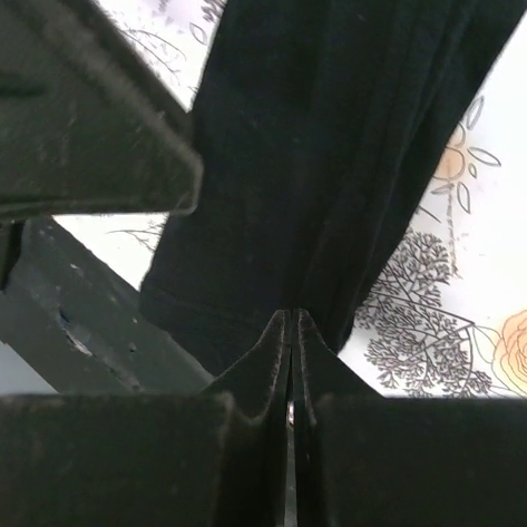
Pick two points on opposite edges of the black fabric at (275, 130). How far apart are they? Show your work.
Actual size ~ 9.6 cm
Edges: (199, 89), (416, 206)
Apparent size = sqrt((416 - 199)**2 + (206 - 89)**2) = 247 px
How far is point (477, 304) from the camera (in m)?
0.159
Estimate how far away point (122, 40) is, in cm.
9.4
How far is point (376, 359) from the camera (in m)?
0.184
